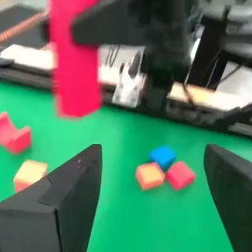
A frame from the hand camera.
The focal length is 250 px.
In the wrist camera image, what side-to-side and up-down translation aligns the tool tip with the upright red bar at pixel <72, 44>?
left 1.6 in; up 1.8 in
What distance along the pointing axis separates the jaws from the upright red bar at pixel <72, 44>?
1.7 in
